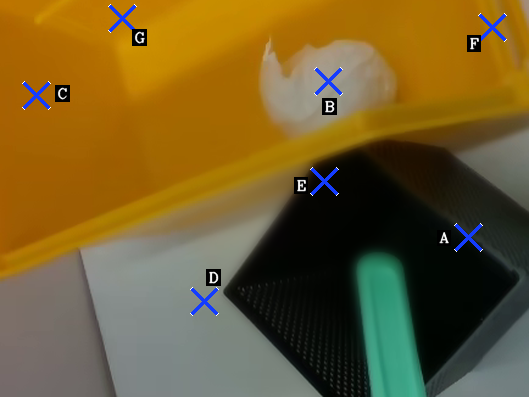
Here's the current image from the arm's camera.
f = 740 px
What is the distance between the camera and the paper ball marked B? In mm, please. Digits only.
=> 298
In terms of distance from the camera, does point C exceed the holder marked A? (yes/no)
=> Yes.
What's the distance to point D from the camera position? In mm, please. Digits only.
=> 400
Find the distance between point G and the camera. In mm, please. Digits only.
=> 392
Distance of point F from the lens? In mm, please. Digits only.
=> 257
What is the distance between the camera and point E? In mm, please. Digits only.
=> 244
